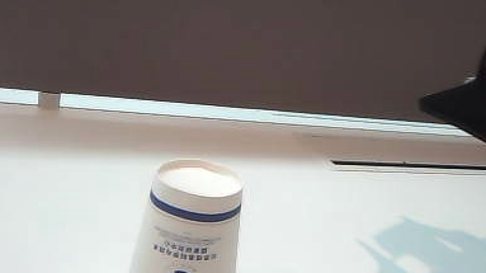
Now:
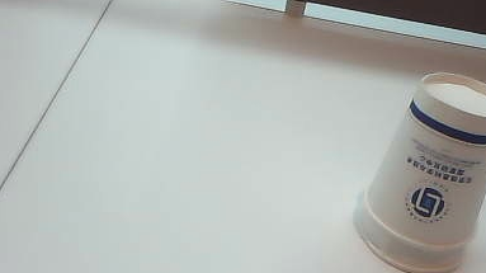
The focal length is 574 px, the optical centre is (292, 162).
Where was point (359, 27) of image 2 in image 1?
[125, 112]
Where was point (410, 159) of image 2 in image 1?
[156, 246]
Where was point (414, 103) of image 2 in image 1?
[152, 192]
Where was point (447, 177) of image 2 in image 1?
[192, 257]
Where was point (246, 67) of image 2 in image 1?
out of view
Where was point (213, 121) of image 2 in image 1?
out of view
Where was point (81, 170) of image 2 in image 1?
out of view
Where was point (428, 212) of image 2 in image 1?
out of view
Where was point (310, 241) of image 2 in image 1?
out of view
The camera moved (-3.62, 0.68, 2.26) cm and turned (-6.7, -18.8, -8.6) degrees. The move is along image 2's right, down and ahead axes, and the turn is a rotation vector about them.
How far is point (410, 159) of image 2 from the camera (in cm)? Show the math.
In image 1: (156, 246)
Lens distortion: small
With the camera's turn undone = (156, 246) rotated by (6.7, 18.8, 8.6) degrees = (341, 170)
Parallax in x = 341 - 410 = -69 px
Pixels from centre = 341 - 292 = 49 px
Depth = (focal length · move right - pixels from centre · move ahead) / parallax = (574 · (-3.62) - 49 · 2.26) / (-69) = (-2077.88 - 110.74) / (-69) = -2188.62 / (-69) = 31.7 cm
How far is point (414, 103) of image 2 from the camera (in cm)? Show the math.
In image 1: (152, 192)
Lens distortion: small
With the camera's turn undone = (152, 192) rotated by (6.7, 18.8, 8.6) degrees = (345, 118)
Parallax in x = 345 - 414 = -69 px
Pixels from centre = 345 - 292 = 53 px
Depth = (focal length · move right - pixels from centre · move ahead) / parallax = (574 · (-3.62) - 53 · 2.26) / (-69) = (-2077.88 - 119.78) / (-69) = -2197.66 / (-69) = 31.9 cm
